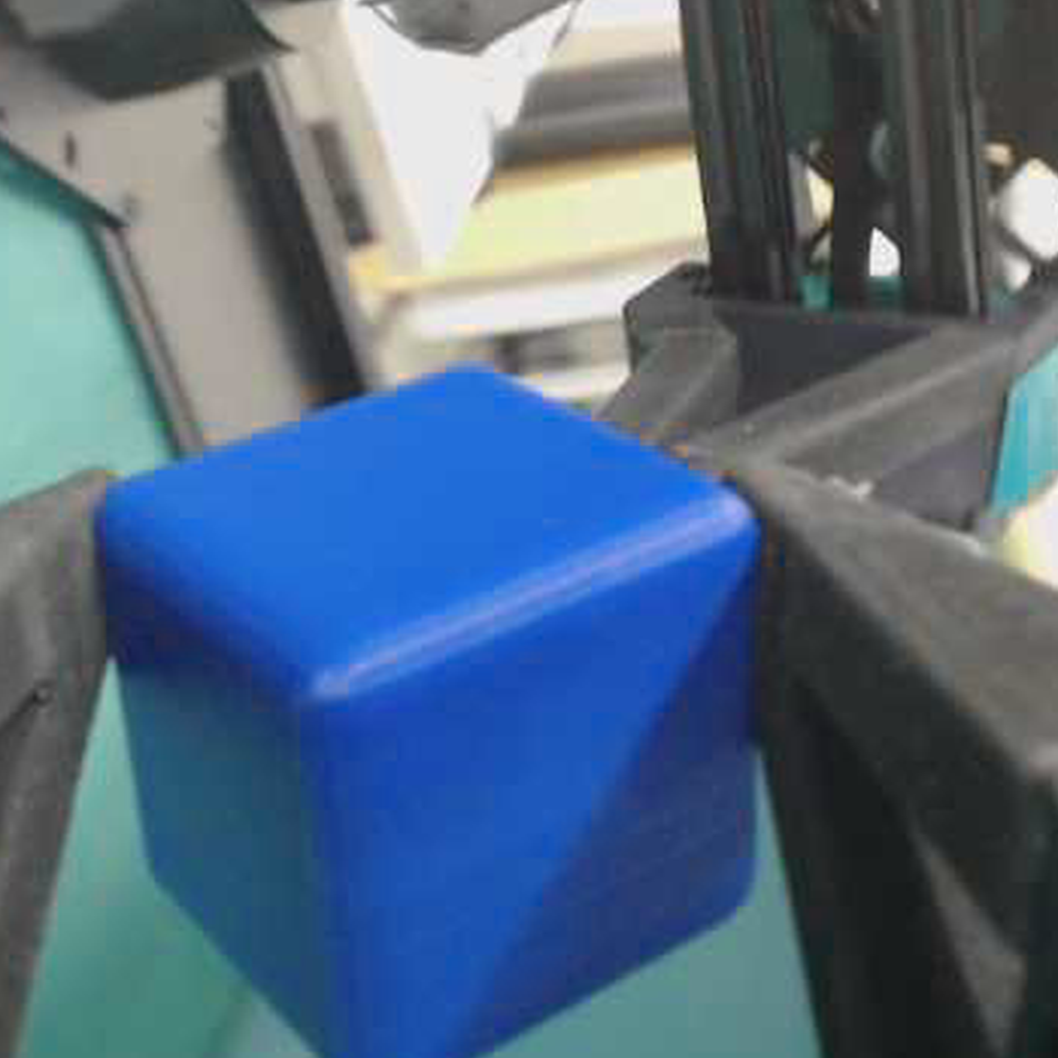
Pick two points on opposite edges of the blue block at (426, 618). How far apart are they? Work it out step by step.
Real span ~ 5.3 cm
Opposite edges: (352, 406), (562, 1004)
Span in pixels = sqrt((562 - 352)**2 + (1004 - 406)**2) = 634 px
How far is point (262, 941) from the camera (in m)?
0.155
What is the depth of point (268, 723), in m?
0.140
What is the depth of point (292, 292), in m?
0.775
